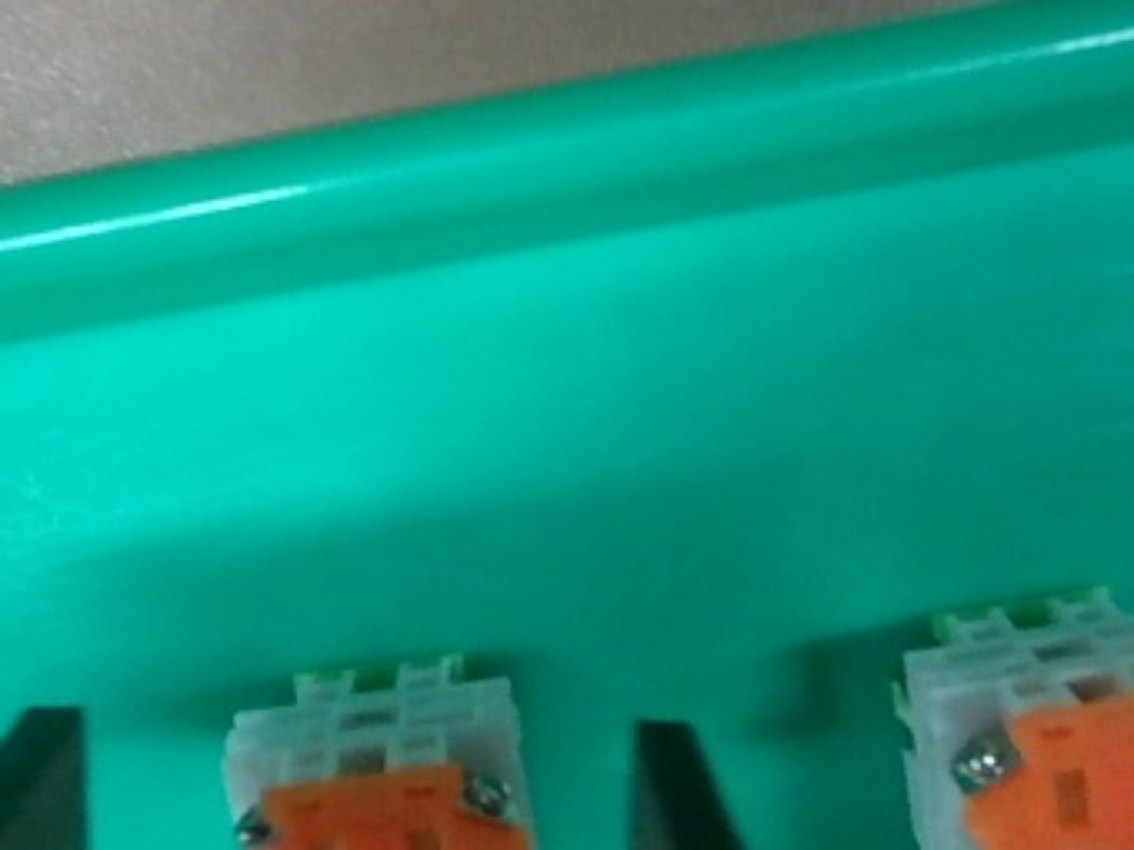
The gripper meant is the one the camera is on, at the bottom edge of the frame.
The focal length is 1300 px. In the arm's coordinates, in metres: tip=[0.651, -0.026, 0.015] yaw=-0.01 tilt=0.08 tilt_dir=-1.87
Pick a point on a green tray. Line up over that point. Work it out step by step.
Green tray: pixel (662, 385)
Where the gripper would land: (356, 822)
Gap right in the picture ≈ 0.040 m
Gap up in the picture ≈ 0.053 m
Picture right, in the arm's axes = (cos(yaw), sin(yaw)) = (cos(-0.01), sin(-0.01)) = (1.000, -0.010)
Picture up, in the arm's axes = (-sin(yaw), cos(yaw)) = (0.010, 1.000)
Move = gap right · picture right + gap up · picture up = 0.040 · (1.000, -0.010) + 0.053 · (0.010, 1.000) = (0.041, 0.053) m
Target = tip + move = (0.651, -0.026) + (0.041, 0.053) = (0.692, 0.027) m
Distance to move = √(0.041² + 0.053²) = 0.067 m
Lined up before moving (within 0.02 m)? 0.067 ≥ 0.02, so no
